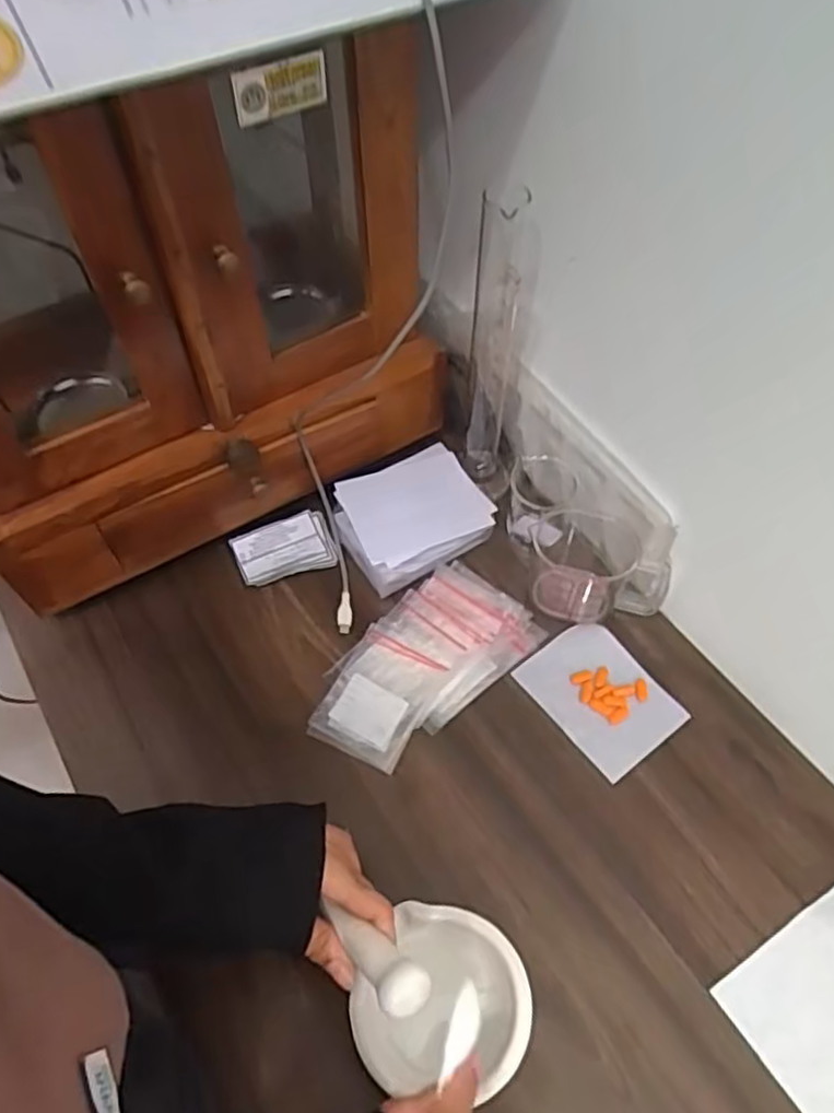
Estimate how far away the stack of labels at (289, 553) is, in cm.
63.5
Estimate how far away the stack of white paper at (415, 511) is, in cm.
62.7
